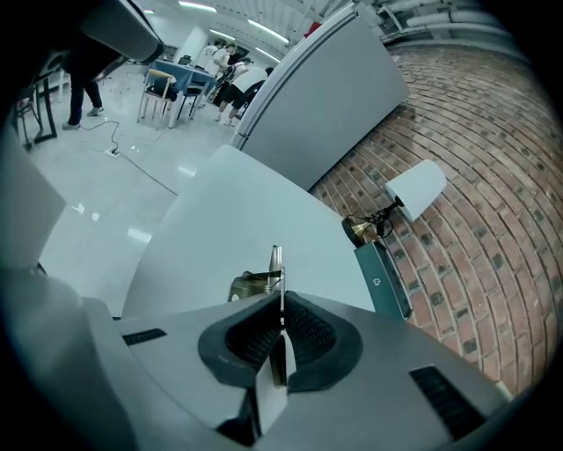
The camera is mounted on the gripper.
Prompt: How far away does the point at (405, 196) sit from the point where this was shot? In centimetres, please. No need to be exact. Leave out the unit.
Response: 32

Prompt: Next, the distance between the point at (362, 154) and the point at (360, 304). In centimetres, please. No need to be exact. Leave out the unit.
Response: 78

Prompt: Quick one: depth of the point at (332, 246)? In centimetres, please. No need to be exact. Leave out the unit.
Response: 34

